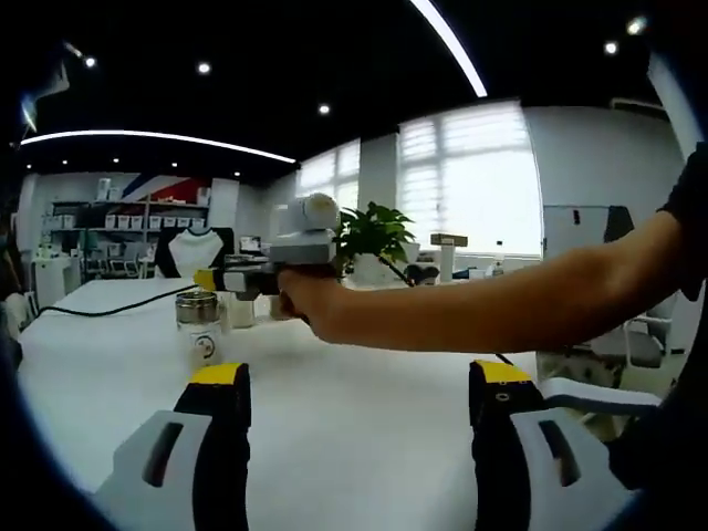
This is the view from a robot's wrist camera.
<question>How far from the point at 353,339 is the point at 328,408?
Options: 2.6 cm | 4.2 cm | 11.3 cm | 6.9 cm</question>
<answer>6.9 cm</answer>
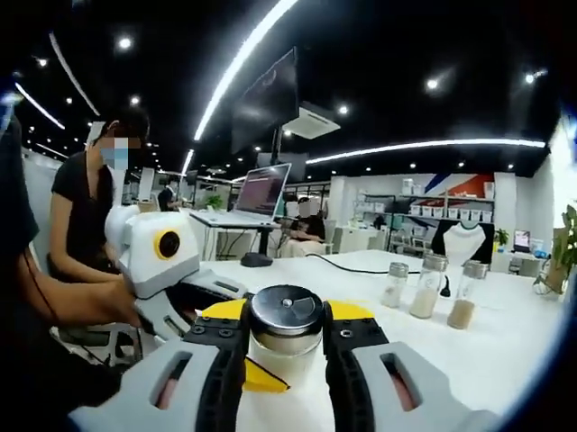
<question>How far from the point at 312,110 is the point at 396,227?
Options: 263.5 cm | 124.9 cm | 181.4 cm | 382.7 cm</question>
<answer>263.5 cm</answer>
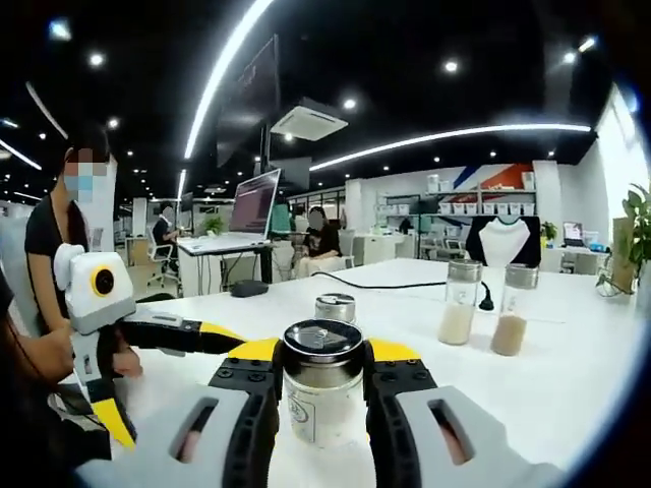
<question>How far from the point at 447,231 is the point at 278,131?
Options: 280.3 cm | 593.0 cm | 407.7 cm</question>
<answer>407.7 cm</answer>
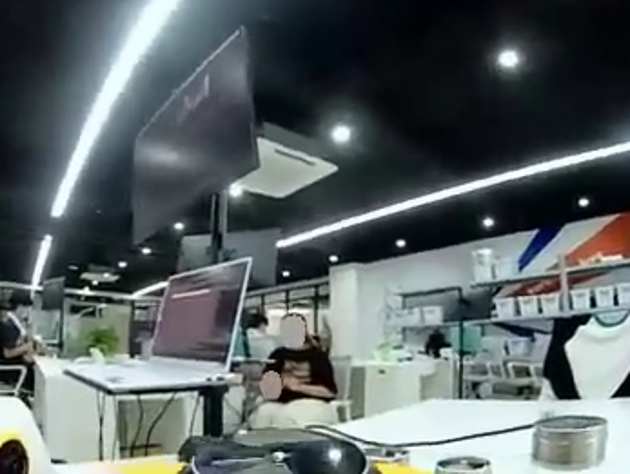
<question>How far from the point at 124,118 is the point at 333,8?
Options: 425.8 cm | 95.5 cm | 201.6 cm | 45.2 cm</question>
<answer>201.6 cm</answer>
